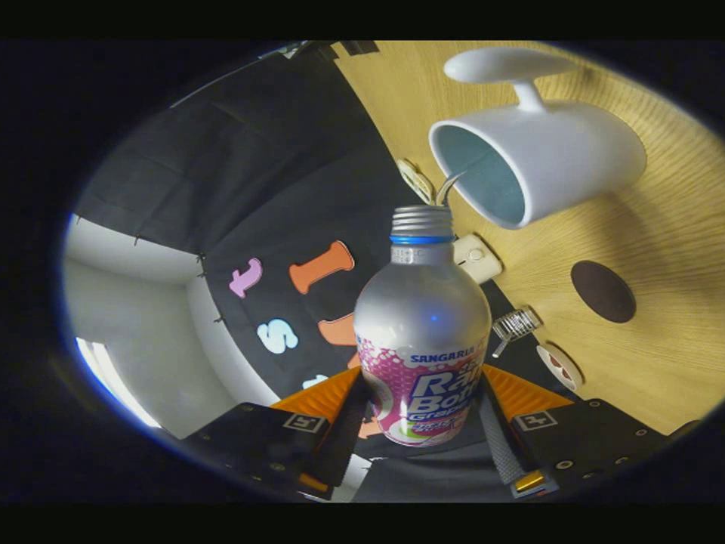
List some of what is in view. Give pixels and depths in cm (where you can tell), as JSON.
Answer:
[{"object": "coaster", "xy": [603, 292], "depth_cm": 16.9}, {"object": "cup", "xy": [539, 162], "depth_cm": 7.5}, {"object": "table", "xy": [686, 249]}]

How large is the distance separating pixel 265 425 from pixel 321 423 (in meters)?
0.023

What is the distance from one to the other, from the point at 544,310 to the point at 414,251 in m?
0.447

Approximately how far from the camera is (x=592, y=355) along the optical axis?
0.840 feet

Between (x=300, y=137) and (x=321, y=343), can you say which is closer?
(x=300, y=137)

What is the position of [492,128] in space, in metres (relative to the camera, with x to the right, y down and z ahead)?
(0.051, -0.073, 0.079)

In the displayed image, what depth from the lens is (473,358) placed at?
93mm

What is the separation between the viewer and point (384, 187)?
0.870 meters

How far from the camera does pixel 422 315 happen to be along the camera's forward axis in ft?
0.293

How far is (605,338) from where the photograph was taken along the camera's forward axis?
0.654 feet

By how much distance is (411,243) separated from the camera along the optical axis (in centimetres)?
9.9

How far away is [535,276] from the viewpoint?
0.336 metres

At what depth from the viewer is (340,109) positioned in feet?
2.058

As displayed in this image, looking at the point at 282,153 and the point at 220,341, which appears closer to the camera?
the point at 282,153

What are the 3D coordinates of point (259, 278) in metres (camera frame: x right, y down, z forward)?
(-0.464, 0.028, 1.039)

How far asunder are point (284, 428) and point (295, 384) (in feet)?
3.712

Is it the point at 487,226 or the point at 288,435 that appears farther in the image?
the point at 487,226

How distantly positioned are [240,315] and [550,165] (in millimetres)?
1262
